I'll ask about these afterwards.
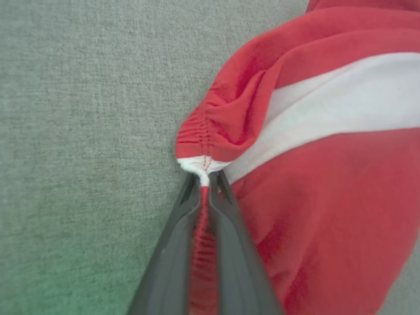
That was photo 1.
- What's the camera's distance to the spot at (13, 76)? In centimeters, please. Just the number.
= 8.4
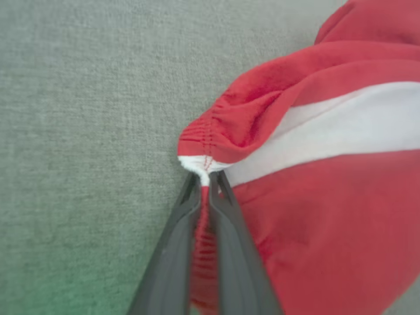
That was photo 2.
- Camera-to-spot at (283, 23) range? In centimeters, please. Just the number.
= 19.0
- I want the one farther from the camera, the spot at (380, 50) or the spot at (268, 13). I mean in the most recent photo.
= spot at (268, 13)
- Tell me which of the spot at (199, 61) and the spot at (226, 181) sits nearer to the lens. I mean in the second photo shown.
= spot at (226, 181)
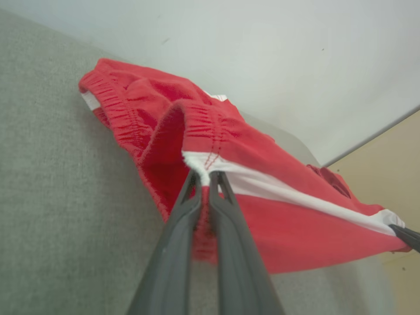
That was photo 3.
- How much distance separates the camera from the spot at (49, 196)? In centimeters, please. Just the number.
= 11.7
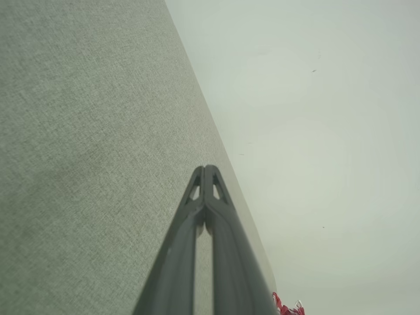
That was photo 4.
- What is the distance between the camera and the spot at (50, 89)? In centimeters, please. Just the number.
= 13.6
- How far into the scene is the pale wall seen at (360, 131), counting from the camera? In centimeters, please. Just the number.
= 60.4
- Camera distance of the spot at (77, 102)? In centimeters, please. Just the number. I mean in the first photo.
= 9.1
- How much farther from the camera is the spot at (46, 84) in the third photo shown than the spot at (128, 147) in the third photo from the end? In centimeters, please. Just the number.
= 6.8
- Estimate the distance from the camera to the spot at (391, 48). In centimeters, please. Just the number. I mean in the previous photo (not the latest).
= 65.2
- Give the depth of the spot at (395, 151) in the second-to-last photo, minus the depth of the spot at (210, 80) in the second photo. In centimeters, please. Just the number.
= 96.0
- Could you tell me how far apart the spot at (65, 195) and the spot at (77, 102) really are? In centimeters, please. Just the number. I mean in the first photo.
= 4.1
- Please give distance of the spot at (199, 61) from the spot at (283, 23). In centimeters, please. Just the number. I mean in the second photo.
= 11.0
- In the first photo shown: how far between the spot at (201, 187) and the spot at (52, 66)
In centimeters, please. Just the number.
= 8.6
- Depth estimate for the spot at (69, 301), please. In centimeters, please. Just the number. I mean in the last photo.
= 11.8
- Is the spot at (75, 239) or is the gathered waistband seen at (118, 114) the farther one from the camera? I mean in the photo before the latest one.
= gathered waistband seen at (118, 114)
